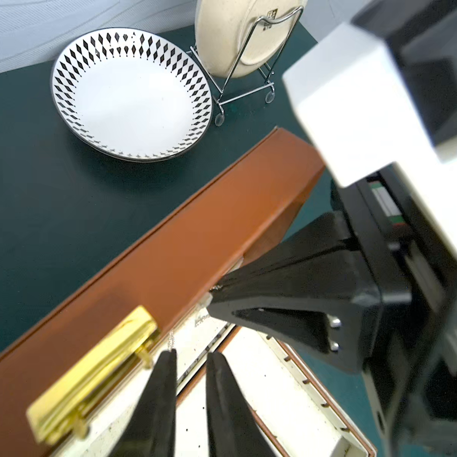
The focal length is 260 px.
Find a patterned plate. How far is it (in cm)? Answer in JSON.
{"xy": [133, 100], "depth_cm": 30.8}
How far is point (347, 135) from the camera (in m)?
0.064
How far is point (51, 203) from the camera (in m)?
0.255
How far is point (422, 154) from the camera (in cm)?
6.3
